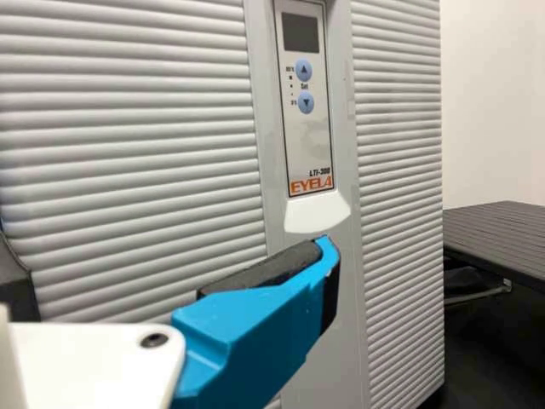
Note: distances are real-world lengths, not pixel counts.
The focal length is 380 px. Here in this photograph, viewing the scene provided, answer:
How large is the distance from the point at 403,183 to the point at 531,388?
0.239 m

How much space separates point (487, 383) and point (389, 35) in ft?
1.052

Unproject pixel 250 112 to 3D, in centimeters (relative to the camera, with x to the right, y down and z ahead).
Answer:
(-1.0, -4.7, 20.3)

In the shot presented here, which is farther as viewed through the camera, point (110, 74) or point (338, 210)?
point (338, 210)

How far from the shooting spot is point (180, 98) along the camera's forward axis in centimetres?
18.2

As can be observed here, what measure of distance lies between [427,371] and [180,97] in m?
0.283

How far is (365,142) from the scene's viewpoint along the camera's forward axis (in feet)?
0.828

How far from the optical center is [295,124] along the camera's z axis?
0.725 feet

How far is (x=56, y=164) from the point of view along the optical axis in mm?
156

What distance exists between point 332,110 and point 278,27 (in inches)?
2.25

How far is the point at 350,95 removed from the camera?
0.239 metres

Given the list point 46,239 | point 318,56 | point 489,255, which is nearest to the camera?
point 46,239

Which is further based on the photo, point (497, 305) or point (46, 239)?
point (497, 305)

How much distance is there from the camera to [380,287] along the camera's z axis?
269mm

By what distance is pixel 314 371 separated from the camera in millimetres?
239

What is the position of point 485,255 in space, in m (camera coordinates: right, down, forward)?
(0.205, 0.051, 0.366)

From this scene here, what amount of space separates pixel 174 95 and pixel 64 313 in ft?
0.352

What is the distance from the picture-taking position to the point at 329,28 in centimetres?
22.9

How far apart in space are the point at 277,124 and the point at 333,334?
0.137m

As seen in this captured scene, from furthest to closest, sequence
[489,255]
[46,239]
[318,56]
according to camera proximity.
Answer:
[489,255] > [318,56] > [46,239]

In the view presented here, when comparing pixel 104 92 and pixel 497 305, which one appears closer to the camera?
pixel 104 92

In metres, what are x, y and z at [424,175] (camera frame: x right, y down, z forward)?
(0.116, -0.020, 0.289)

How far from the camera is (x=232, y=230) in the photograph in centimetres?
20.2
